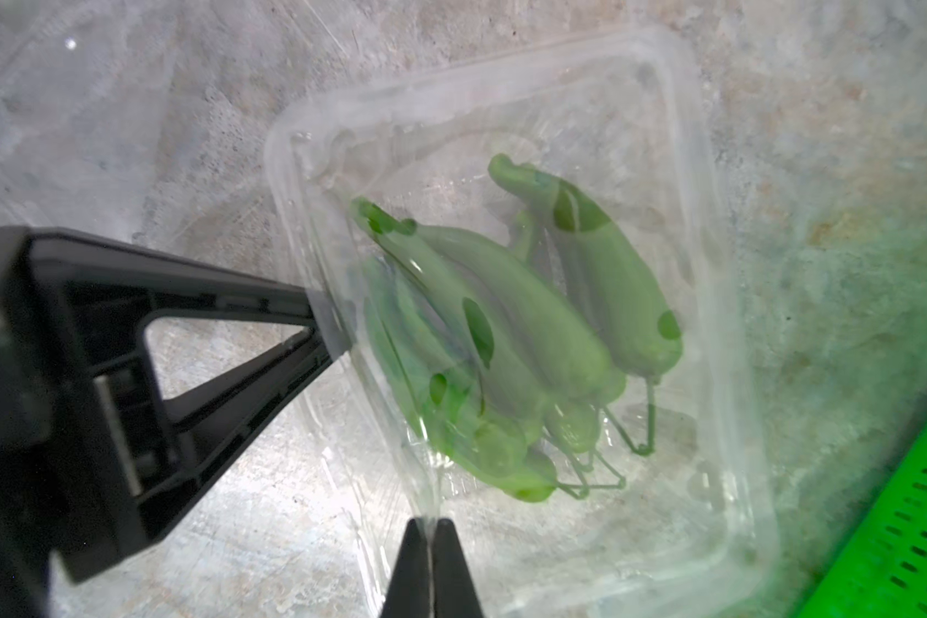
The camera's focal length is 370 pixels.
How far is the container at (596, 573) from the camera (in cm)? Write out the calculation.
Physical size ≈ 21.6 cm
Edge pixels: (306, 399), (739, 321)
Size in the image = √((739 - 306)² + (399 - 321)²) = 440 px
Depth = focal length × physical size / size in the image = 370 × 21.6 / 440 = 18.2 cm
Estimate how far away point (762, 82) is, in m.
0.179
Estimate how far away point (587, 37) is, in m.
0.175
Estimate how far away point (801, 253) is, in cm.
18.5
